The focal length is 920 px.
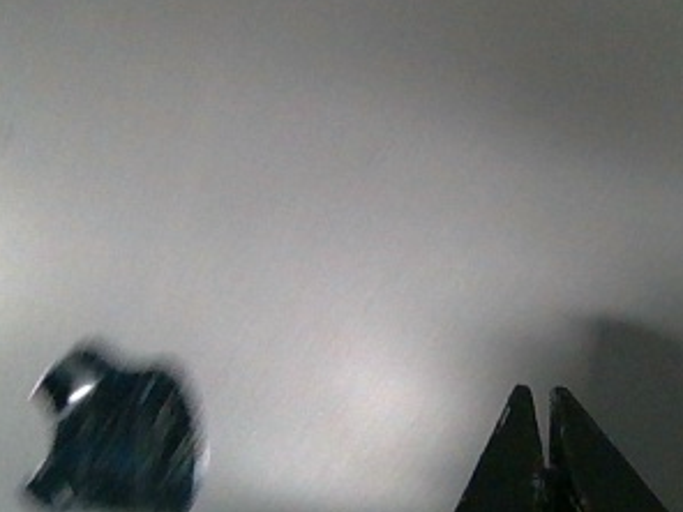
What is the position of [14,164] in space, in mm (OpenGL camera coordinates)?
(-54, 15, -159)

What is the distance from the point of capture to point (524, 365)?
0.138m

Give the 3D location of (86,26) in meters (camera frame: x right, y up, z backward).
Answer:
(-0.044, 0.040, -0.162)

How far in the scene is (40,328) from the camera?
0.154 m

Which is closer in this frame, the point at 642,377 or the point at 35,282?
the point at 642,377

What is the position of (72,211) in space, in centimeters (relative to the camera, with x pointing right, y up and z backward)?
(-4.4, 0.8, -15.6)

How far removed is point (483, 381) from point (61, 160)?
0.078 m

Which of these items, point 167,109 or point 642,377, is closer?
point 642,377

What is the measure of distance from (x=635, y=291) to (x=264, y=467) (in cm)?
6.3

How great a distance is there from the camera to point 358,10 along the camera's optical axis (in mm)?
155

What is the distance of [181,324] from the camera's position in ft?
0.491

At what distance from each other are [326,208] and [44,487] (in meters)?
0.062

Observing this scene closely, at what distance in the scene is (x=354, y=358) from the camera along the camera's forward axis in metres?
0.144

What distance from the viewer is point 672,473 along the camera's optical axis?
13.1 cm

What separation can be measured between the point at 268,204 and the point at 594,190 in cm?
5.1

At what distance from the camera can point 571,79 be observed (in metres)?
0.145

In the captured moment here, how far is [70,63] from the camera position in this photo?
0.161 m

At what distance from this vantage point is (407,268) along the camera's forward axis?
5.63 inches

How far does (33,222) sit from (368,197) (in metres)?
0.056

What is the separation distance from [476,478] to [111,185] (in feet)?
0.305
